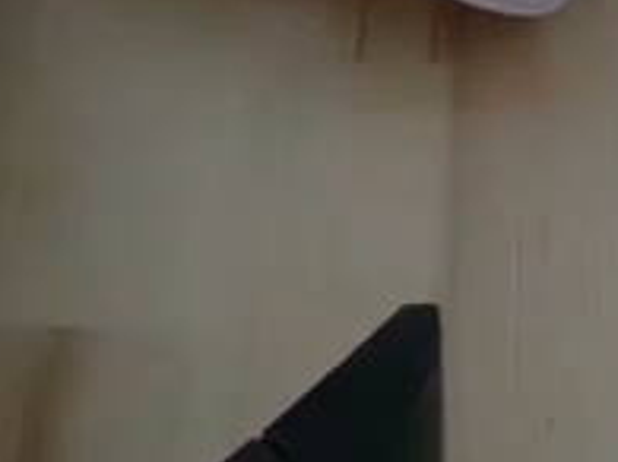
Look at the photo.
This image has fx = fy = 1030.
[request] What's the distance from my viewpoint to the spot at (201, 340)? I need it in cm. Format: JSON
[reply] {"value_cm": 22}
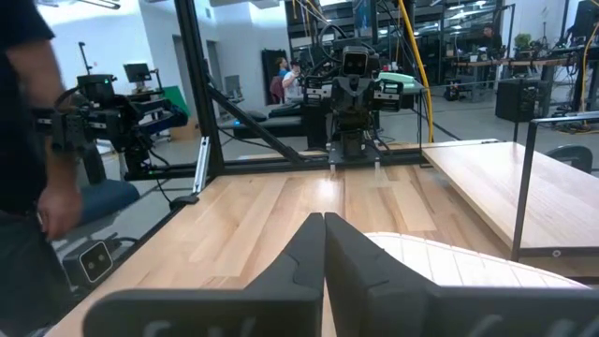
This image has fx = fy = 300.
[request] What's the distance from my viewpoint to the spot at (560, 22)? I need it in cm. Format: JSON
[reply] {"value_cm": 410}
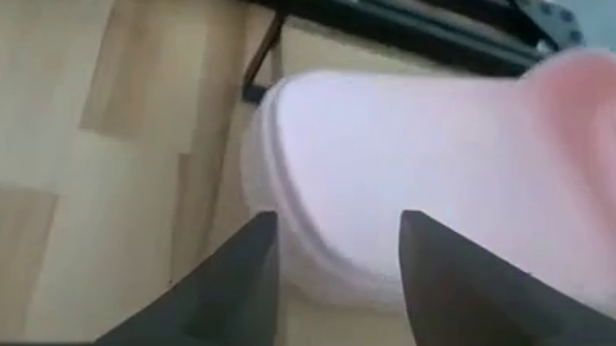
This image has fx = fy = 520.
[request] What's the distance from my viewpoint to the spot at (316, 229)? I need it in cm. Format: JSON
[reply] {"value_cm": 16}
